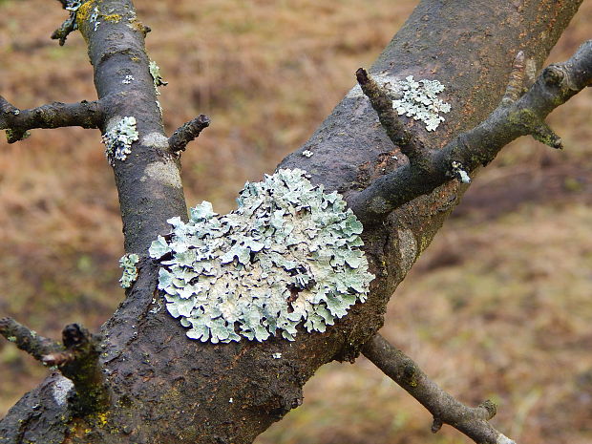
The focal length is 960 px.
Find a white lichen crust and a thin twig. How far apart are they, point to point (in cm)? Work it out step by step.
White lichen crust: pixel (264, 263), depth ≈ 37.4 cm
Thin twig: pixel (515, 80), depth ≈ 35.2 cm
Difference in the image plane ≈ 11.5 cm
Depth difference = 37.4 - 35.2 = 2.2 cm
Distance = sqrt(difference in the image plane^2 + depth difference^2) = sqrt(11.5^2 + 2.2^2) = 11.7 cm
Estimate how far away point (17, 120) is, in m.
0.41
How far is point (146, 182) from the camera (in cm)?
42.0
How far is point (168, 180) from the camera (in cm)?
42.4
